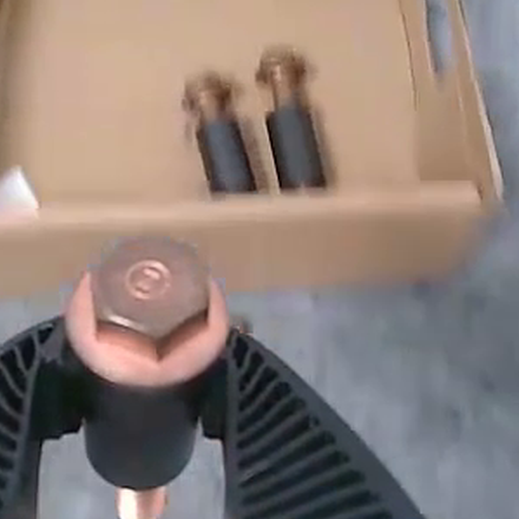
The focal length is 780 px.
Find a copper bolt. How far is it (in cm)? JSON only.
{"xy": [283, 70], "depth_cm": 31.7}
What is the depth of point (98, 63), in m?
0.348
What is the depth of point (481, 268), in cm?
28.9
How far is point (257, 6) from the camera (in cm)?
35.1
